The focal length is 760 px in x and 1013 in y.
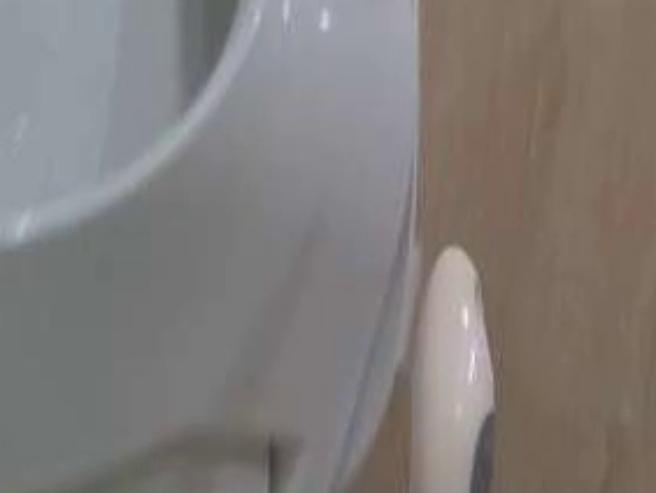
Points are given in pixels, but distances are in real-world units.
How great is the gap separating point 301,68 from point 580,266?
0.396 metres

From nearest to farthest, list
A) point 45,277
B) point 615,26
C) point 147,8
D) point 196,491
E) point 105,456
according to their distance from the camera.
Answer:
point 45,277 < point 105,456 < point 196,491 < point 147,8 < point 615,26

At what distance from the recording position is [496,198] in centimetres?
67.5

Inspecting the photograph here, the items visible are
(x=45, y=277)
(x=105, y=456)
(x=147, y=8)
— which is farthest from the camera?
(x=147, y=8)

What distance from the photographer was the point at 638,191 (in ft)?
1.904

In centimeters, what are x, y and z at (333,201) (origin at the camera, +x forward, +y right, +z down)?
(29.1, 0.3, -1.3)

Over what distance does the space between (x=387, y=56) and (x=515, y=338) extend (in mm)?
379

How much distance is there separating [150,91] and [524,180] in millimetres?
413

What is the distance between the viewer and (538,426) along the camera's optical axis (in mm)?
614

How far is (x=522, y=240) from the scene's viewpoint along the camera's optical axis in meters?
0.650

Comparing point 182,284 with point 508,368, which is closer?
point 182,284

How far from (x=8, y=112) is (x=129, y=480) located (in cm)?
11.2

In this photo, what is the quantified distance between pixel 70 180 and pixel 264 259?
3.25 inches

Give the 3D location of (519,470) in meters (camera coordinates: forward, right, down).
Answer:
(0.621, 0.162, 0.142)

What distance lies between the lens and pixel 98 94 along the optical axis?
316 millimetres

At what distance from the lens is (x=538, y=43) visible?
0.668m

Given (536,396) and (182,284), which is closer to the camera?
(182,284)

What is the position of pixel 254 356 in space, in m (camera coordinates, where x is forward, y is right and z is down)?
(0.281, -0.026, 0.030)

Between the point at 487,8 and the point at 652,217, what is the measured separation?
0.233m

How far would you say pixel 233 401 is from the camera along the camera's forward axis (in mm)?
279

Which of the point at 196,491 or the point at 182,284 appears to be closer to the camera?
the point at 182,284

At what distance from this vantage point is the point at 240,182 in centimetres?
26.6

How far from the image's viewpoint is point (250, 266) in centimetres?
27.2
